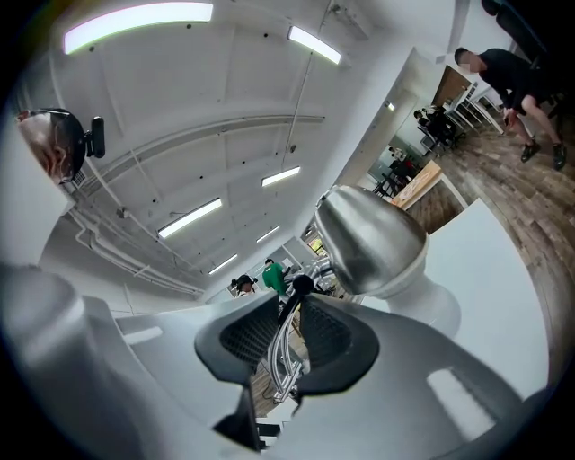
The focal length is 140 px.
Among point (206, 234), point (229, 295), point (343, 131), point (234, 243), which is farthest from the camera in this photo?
point (234, 243)

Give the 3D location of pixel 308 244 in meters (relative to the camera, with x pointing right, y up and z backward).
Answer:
(0.759, -0.750, -5.541)

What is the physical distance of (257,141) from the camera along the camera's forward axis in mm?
2721

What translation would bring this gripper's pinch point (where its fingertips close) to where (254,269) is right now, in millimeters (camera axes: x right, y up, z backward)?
(-1440, -1658, -5103)

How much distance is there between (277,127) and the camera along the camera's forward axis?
269.6 centimetres

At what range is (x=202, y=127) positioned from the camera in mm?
1479

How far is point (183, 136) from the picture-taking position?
56.61 inches

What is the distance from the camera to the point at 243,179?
3.417 m

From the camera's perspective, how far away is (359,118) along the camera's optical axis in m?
2.587

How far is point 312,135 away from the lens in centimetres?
354.8

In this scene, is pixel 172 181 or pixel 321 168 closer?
pixel 172 181

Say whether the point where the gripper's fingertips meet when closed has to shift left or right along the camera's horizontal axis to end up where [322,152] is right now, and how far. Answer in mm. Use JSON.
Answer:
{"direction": "right", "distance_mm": 1016}

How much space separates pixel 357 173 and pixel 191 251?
7.261 meters

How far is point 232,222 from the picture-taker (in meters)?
4.536

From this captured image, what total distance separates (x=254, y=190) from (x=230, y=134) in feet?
6.889

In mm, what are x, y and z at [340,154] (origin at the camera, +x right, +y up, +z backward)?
(1486, 2120, -3550)

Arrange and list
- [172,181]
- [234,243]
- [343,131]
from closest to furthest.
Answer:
[172,181], [343,131], [234,243]

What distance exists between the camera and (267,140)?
9.437 feet

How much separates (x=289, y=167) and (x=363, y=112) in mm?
2626

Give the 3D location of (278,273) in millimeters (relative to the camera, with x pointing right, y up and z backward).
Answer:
(-241, -983, -2732)

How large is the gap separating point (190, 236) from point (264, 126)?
11.465 feet

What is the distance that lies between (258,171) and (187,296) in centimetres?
508.1

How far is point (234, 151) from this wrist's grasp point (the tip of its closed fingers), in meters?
3.179

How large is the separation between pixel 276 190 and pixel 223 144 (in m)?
2.838

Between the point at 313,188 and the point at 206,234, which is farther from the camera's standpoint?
the point at 313,188

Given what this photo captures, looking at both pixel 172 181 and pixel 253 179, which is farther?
pixel 253 179

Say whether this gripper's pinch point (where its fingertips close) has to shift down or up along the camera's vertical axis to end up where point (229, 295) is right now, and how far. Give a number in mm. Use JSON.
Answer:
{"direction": "down", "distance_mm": 2639}
